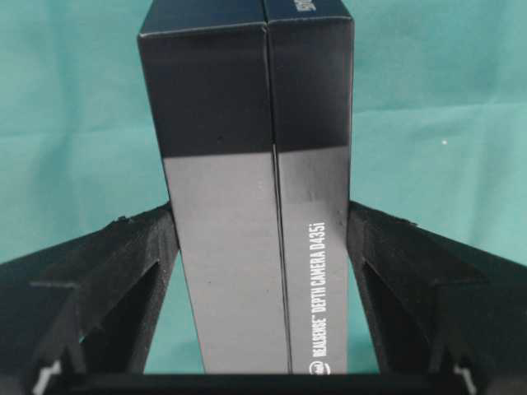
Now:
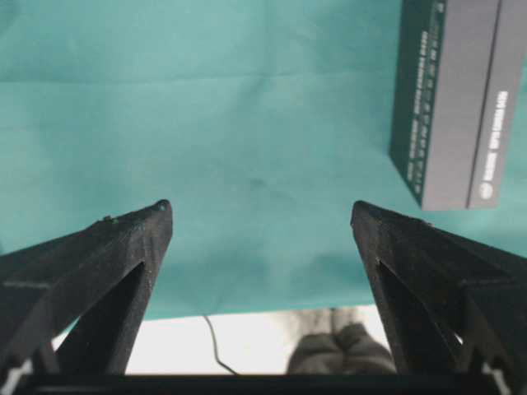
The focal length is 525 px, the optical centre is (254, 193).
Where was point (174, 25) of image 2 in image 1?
out of view
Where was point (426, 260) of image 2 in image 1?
on the gripper
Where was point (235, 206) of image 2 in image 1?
hidden
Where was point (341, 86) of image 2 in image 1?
hidden
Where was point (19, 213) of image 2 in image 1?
out of view
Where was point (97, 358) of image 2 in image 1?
on the gripper
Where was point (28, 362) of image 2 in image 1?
on the gripper
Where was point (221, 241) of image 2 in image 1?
hidden
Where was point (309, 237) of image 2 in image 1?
hidden
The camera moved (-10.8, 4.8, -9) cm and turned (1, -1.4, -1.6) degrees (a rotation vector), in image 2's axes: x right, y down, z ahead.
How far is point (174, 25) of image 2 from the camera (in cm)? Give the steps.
Match in image 1: out of view, so can't triangulate
Depth by eye ≈ 37.2 cm
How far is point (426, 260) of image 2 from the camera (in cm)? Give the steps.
Match in image 1: it moves with the camera, so can't triangulate
Depth by eye ≈ 10.5 cm
